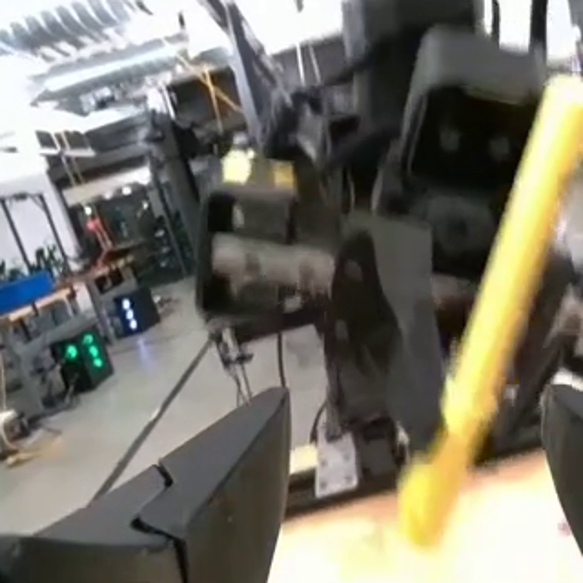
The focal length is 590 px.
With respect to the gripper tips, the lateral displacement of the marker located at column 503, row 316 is 2 centimetres to the right.
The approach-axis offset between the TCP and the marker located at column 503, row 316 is 3 centimetres.
